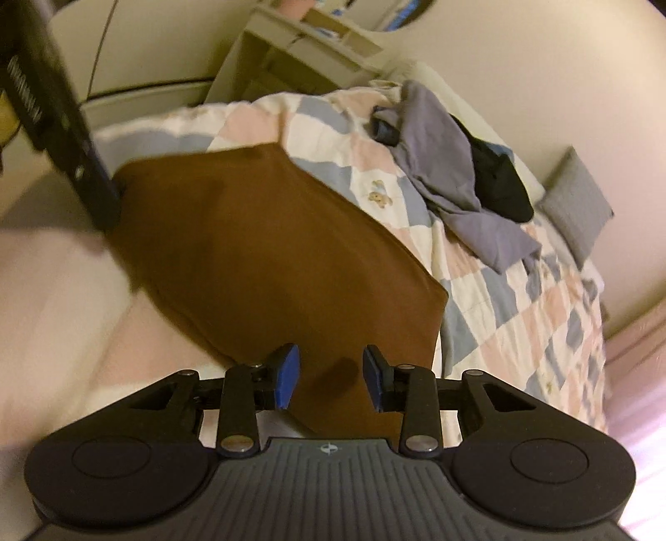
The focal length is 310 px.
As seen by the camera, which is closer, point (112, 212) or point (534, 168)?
point (112, 212)

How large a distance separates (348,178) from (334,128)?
0.16 metres

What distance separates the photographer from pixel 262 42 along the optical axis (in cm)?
116.7

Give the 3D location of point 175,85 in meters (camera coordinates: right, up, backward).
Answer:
(-0.799, 1.018, -1.198)

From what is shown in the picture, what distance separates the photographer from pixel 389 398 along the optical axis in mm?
93

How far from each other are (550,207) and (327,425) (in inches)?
55.01

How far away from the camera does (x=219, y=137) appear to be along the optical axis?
0.26m

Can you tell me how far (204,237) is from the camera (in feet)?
0.51

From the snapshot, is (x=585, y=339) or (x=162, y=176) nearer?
(x=162, y=176)

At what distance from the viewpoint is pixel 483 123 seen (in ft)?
3.57

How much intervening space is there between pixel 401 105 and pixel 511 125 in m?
0.90

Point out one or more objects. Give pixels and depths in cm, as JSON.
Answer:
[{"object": "grey garment", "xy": [450, 167], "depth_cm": 60.7}]

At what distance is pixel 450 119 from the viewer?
0.61 m

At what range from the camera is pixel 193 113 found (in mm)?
253

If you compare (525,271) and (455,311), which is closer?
(455,311)

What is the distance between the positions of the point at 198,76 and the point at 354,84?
908 mm

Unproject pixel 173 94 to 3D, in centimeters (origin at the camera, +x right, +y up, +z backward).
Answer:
(-81.3, 97.3, -121.8)

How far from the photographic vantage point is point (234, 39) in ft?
4.01
